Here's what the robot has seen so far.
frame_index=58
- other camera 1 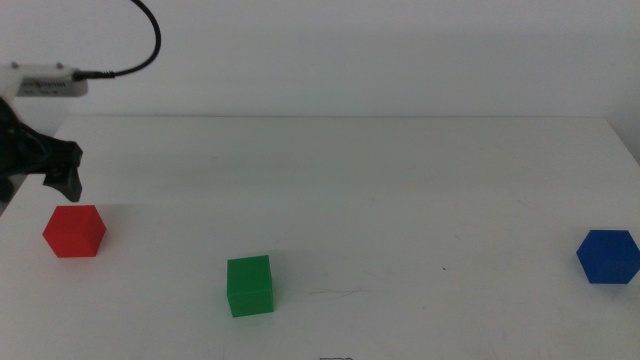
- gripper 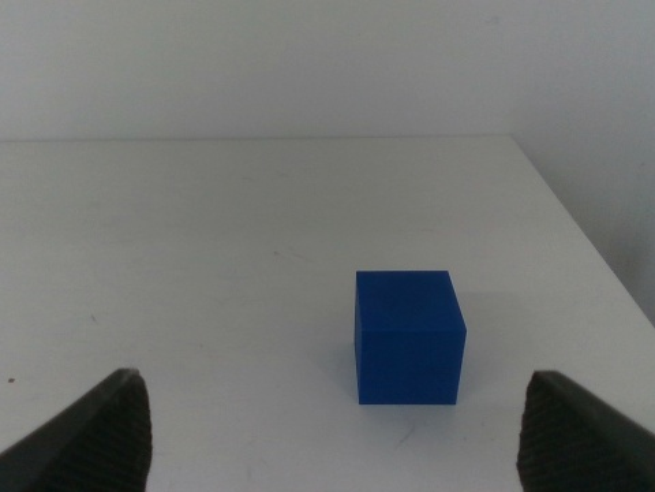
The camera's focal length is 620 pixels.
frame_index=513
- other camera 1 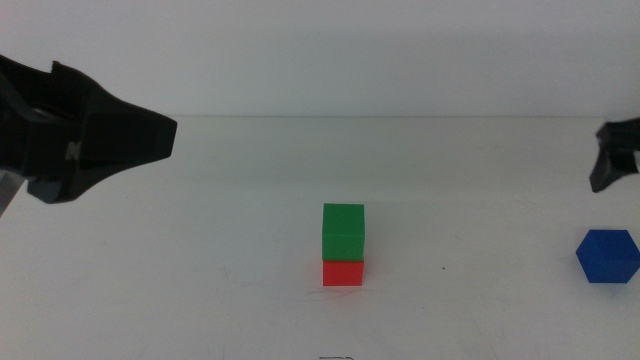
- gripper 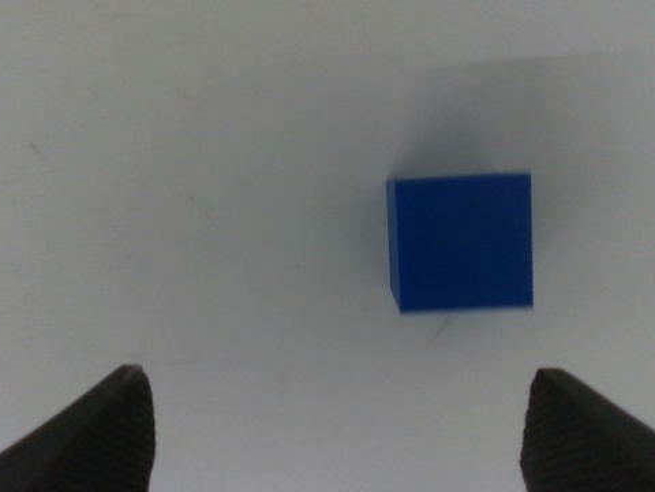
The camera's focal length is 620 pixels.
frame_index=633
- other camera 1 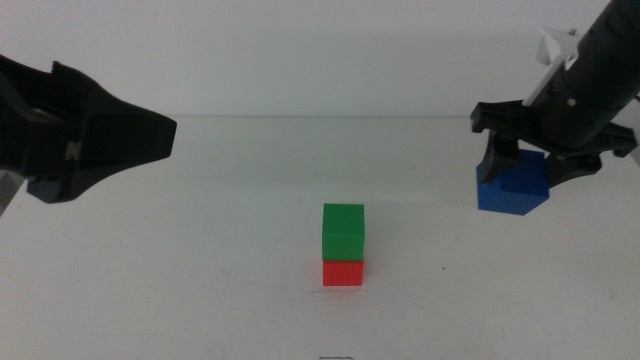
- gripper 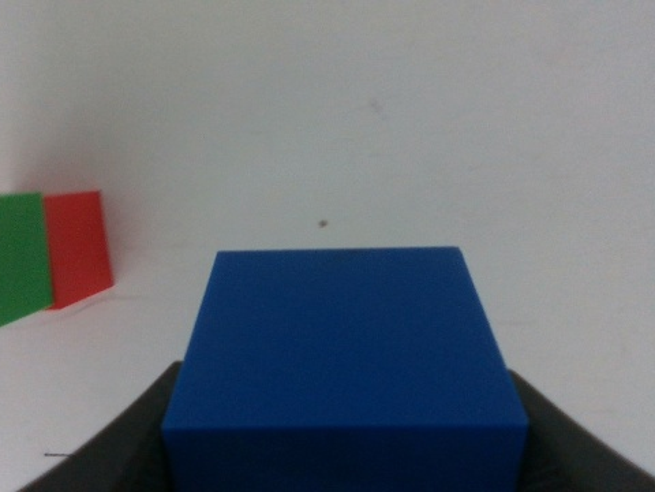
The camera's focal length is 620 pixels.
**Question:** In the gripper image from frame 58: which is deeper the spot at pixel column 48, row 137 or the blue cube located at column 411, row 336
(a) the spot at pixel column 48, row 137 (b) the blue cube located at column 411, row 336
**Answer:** (a)

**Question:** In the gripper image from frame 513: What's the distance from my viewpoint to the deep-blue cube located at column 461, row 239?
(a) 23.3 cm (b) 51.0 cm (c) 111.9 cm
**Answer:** (a)

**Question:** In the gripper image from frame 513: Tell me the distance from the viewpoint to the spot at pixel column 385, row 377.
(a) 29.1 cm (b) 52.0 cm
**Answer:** (a)

